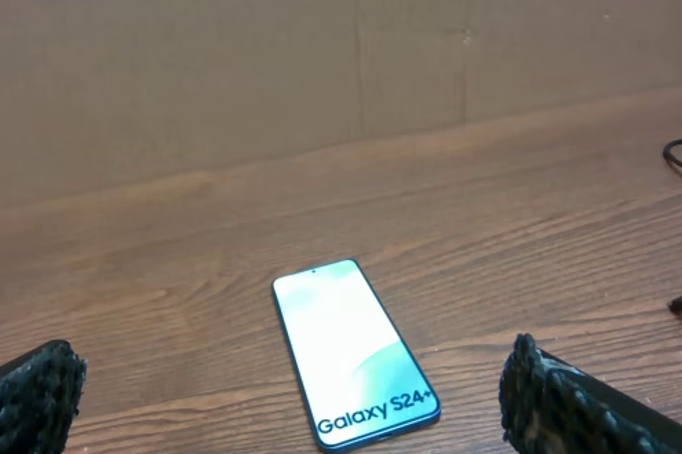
**Question:** What forward advance puts the fingertips level with the phone at pixel (368, 391), in centimetres? Just the number.
**Answer:** 12.7

**Question:** need to line up on the phone at pixel (368, 391), how much each way
(Unit: centimetres) Just the number. Positive means right and up.
**Answer:** [+4.5, -15.1]

